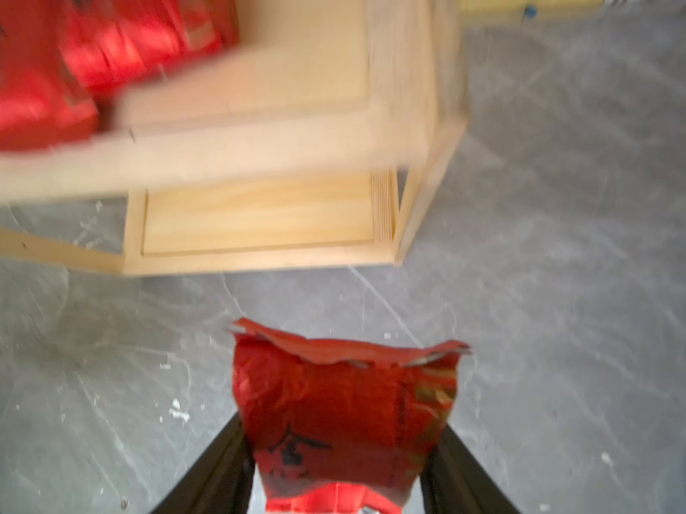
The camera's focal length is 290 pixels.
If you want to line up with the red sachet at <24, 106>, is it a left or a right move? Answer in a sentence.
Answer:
With the gripper as reference, the red sachet at <24, 106> sits to the left.
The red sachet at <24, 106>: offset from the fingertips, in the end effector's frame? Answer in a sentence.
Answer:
In gripper coordinates, the offset from the fingertips to the red sachet at <24, 106> is 12.2 cm left, 8.7 cm up and 6.3 cm forward.
